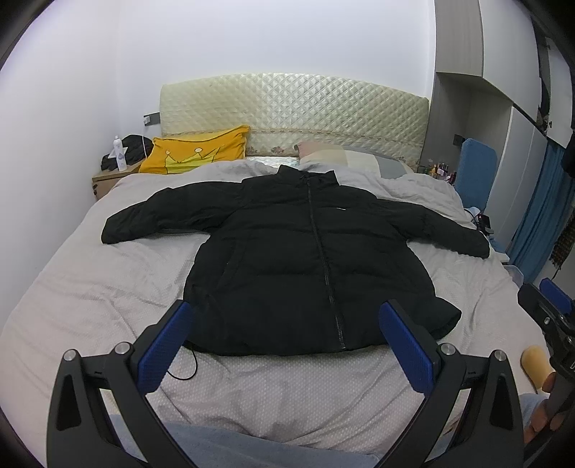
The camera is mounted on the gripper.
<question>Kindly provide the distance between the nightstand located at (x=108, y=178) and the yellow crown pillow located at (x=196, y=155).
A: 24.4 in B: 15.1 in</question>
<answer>A: 24.4 in</answer>
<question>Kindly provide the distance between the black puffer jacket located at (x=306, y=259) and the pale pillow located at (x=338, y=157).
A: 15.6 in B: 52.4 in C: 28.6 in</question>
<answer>C: 28.6 in</answer>
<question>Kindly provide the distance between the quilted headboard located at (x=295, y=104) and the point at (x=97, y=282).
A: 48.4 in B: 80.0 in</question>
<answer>A: 48.4 in</answer>
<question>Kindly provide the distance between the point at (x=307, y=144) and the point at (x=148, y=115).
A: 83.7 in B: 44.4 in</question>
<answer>B: 44.4 in</answer>
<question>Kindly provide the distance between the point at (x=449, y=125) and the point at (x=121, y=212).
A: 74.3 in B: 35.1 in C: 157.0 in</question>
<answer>A: 74.3 in</answer>
